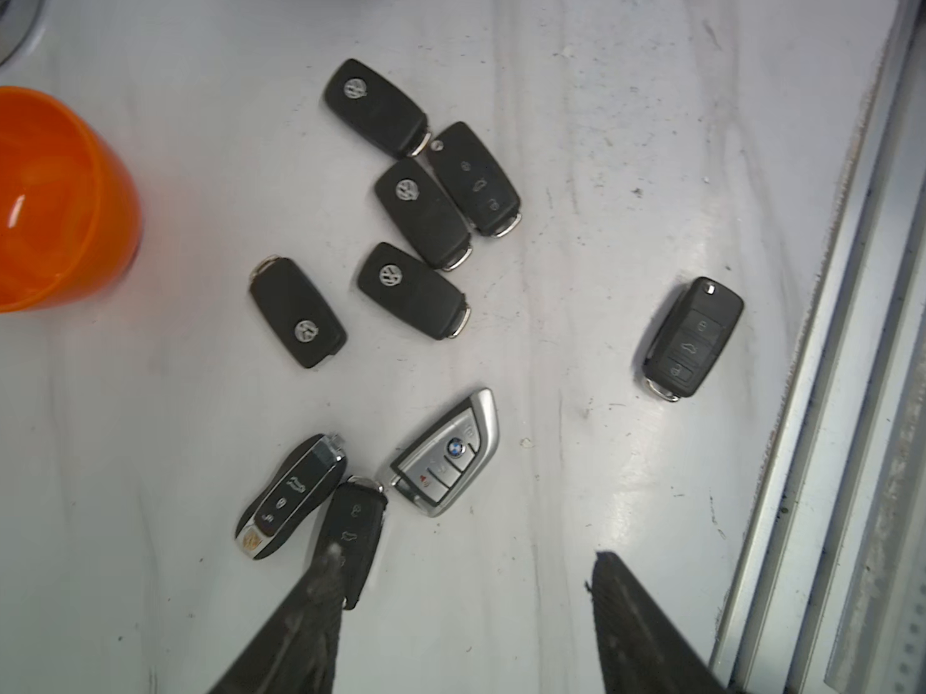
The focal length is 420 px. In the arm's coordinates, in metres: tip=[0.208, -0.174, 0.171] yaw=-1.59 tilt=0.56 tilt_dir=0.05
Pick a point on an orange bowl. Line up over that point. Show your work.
Orange bowl: pixel (17, 194)
Where the gripper would land: (467, 449)
Offset right in the image: about -0.269 m
Offset up in the image: about 0.142 m
Image right, in the arm's axes = (cos(yaw), sin(yaw)) = (cos(-1.59), sin(-1.59)) = (-0.019, -1.000)
Image up, in the arm's axes = (-sin(yaw), cos(yaw)) = (1.000, -0.019)
Move = offset right * image right + offset up * image up = -0.269 * (-0.019, -1.000) + 0.142 * (1.000, -0.019) = (0.147, 0.266) m
New position = tip + move = (0.208, -0.174) + (0.147, 0.266) = (0.355, 0.092) m
Length of the move = sqrt(0.147^2 + 0.266^2) = 0.304 m
Already lined up (within 0.02 m)? 0.304 >= 0.02, so no
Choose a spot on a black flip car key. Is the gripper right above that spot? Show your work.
Black flip car key: pixel (700, 322)
Where the gripper would land: (467, 449)
Offset right in the image: about 0.131 m
Offset up in the image: about 0.068 m
Image right, in the arm's axes = (cos(yaw), sin(yaw)) = (cos(-1.59), sin(-1.59)) = (-0.019, -1.000)
Image up, in the arm's axes = (-sin(yaw), cos(yaw)) = (1.000, -0.019)
Move = offset right * image right + offset up * image up = 0.131 * (-0.019, -1.000) + 0.068 * (1.000, -0.019) = (0.066, -0.132) m
New position = tip + move = (0.208, -0.174) + (0.066, -0.132) = (0.274, -0.306) m
Length of the move = sqrt(0.066^2 + (-0.132)^2) = 0.148 m
Lined up (within 0.02 m)? 0.148 >= 0.02, so no
